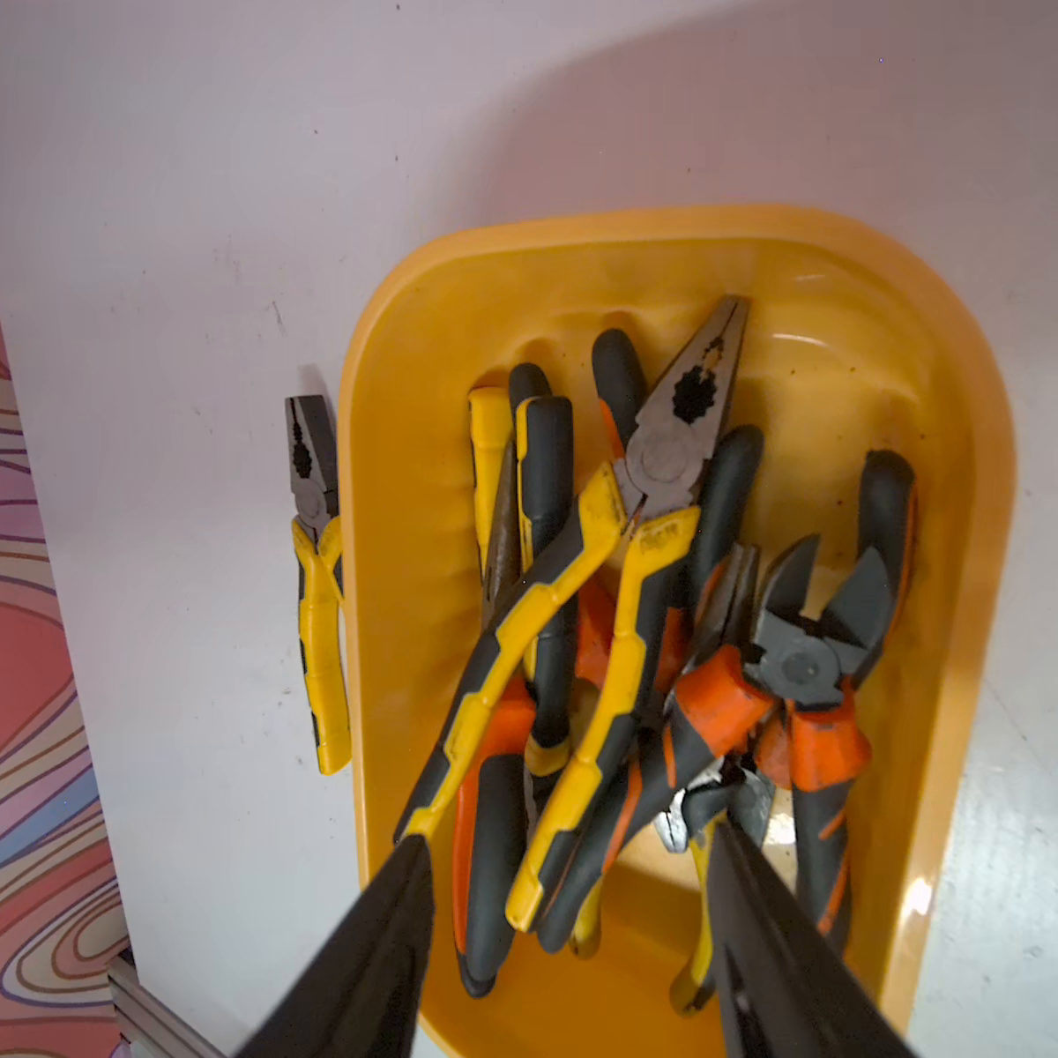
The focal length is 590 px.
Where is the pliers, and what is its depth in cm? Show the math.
Pixel: (316, 526)
Opposite edges: (307, 395), (332, 772)
Size in the image = sqrt((332 - 307)^2 + (772 - 395)^2) = 378 px
Real size ≈ 17.1 cm
Distance from the camera = focal length * real size / size in the image = 590 * 17.1 / 378 = 26.7 cm
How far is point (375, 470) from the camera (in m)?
0.20
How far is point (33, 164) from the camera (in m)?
0.39
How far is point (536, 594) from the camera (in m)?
0.17
